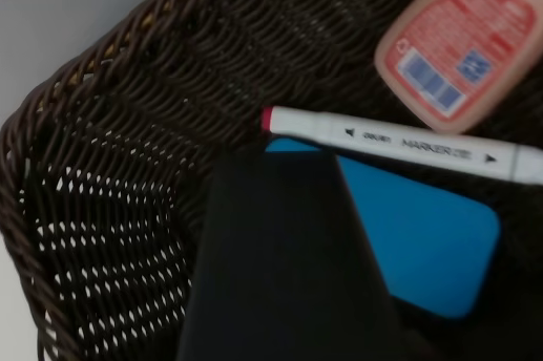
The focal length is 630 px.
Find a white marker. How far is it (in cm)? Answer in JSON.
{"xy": [421, 143], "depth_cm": 27.9}
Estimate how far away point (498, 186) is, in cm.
28.6
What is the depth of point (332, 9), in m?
0.282
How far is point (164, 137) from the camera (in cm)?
32.2
